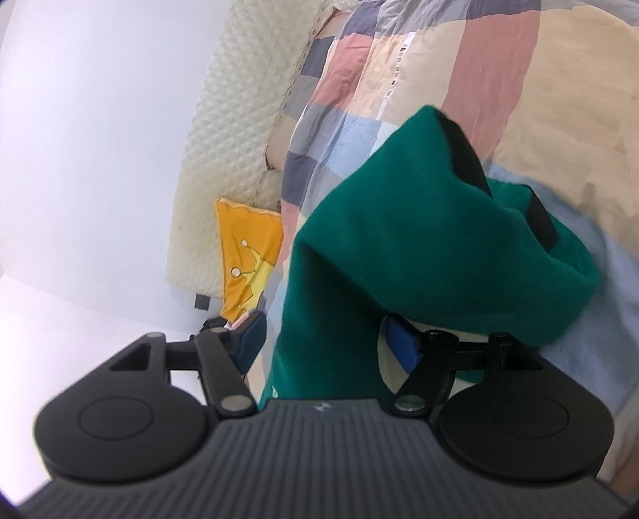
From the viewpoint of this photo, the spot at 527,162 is 9.6 in away.
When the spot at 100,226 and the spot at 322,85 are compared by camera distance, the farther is the spot at 100,226.
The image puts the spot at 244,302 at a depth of 50.2 in.
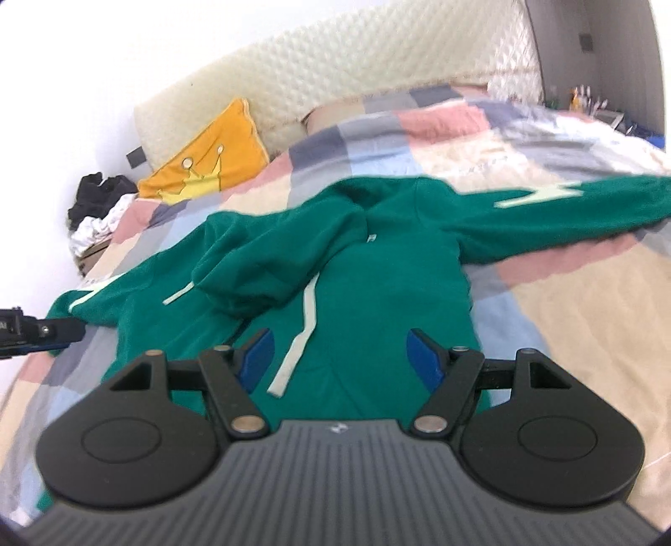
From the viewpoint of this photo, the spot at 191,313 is 17.0 in away.
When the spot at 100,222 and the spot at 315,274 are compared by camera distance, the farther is the spot at 100,222.
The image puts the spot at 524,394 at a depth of 2.4 in.
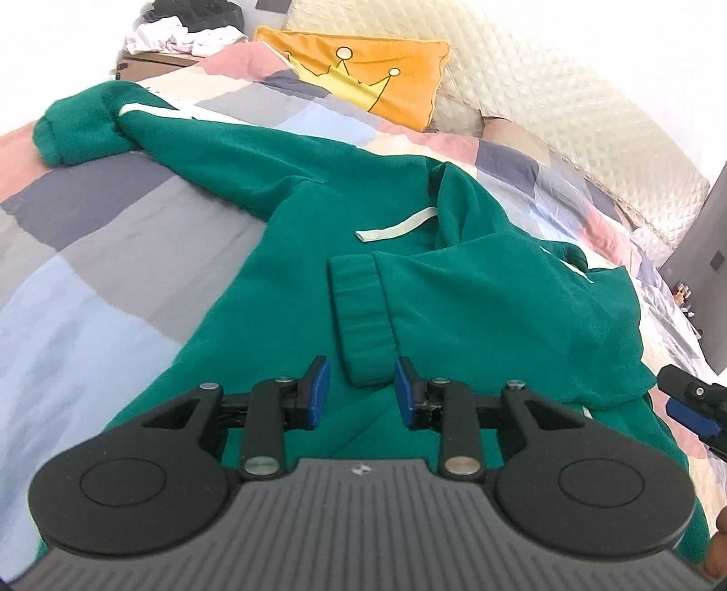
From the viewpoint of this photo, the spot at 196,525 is 1.6 in away.
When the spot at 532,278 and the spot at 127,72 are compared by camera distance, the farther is the spot at 127,72.
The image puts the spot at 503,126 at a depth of 35.7 in.
